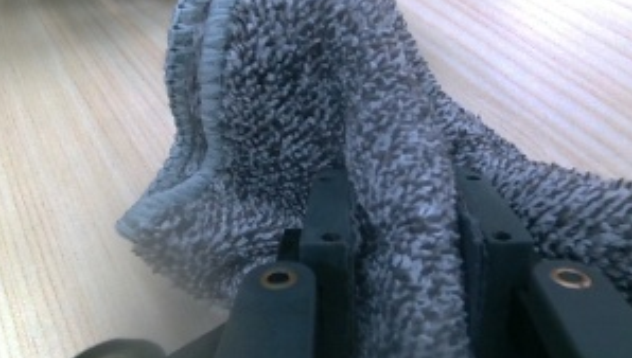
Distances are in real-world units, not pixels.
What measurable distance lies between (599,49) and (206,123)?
12.3 centimetres

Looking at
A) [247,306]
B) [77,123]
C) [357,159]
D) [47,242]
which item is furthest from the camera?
[77,123]

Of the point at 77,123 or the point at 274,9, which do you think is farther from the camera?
the point at 77,123

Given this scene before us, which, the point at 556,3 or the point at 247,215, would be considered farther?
the point at 556,3

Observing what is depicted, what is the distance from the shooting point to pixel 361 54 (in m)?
0.097

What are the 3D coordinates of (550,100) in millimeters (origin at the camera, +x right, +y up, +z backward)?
(70, 23, -131)

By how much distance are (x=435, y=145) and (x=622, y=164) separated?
0.062 m

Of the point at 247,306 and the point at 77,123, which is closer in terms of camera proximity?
the point at 247,306

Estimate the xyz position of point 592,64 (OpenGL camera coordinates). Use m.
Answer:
(0.086, 0.036, -0.135)

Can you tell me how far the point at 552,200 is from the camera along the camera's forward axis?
0.281 feet

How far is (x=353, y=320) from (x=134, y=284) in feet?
0.234

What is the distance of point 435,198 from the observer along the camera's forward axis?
3.28 inches

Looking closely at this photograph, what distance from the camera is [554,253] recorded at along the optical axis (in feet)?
0.277

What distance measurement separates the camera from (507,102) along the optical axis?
133mm

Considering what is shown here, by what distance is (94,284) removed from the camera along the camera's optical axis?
0.126 metres

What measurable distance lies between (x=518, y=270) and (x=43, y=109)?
168mm

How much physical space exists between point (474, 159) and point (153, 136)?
4.03 inches

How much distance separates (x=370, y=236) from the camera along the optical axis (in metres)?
0.084

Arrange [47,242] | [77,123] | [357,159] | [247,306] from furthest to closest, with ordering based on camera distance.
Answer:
[77,123] > [47,242] > [357,159] > [247,306]

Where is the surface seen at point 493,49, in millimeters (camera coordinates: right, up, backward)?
(58, 43, -146)

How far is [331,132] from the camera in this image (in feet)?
0.332

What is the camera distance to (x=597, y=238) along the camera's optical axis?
0.259 ft
